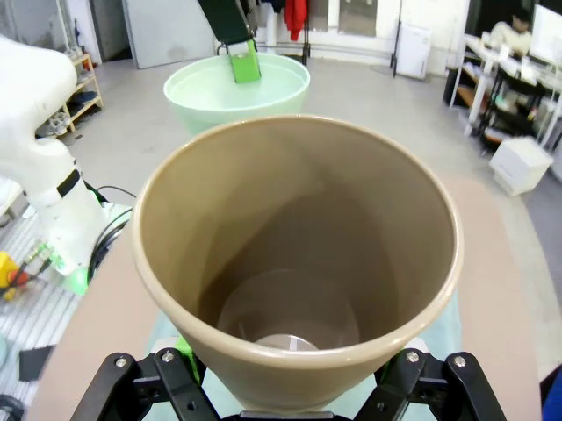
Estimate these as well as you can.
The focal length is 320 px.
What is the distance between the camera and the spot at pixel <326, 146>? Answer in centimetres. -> 11
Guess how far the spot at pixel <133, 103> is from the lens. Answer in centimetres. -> 273
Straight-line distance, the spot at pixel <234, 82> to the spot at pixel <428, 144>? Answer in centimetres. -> 226
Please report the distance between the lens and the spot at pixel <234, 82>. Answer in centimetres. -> 28
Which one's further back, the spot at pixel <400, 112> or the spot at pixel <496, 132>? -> spot at pixel <400, 112>
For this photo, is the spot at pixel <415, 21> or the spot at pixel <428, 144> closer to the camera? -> spot at pixel <428, 144>
